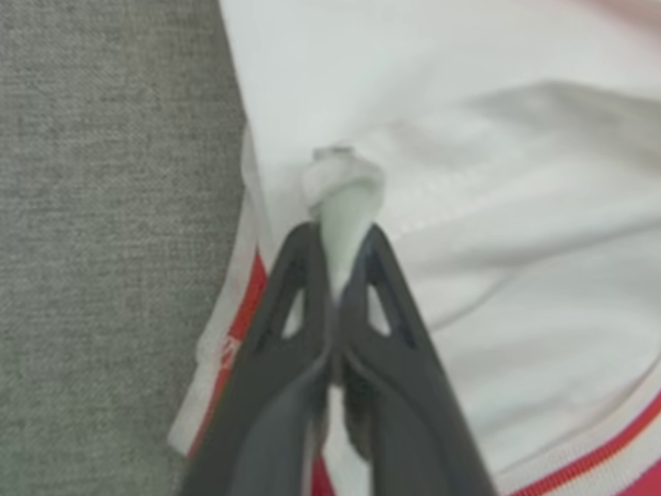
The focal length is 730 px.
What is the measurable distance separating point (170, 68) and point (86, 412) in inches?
2.77

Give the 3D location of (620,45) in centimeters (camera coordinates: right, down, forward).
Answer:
(6.6, -4.6, 16.3)

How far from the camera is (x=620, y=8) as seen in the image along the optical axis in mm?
163

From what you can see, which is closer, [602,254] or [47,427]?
[47,427]

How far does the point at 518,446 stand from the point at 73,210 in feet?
0.335

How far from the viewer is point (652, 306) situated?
0.539ft

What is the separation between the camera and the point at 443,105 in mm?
143

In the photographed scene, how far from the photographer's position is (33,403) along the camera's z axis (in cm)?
13.5

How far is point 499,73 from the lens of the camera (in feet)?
0.497

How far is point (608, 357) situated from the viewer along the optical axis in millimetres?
160

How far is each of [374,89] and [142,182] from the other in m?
0.050

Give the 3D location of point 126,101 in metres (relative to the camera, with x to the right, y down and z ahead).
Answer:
(-0.042, -0.030, 0.144)

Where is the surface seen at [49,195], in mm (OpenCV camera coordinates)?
(-55, -10, 138)

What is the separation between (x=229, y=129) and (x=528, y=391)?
0.271ft

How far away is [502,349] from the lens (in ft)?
0.499

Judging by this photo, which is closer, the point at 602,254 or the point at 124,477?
the point at 124,477

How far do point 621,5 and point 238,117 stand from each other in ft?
0.299

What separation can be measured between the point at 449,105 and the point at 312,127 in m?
0.029

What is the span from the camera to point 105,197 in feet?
0.463

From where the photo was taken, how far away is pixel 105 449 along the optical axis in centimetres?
13.8
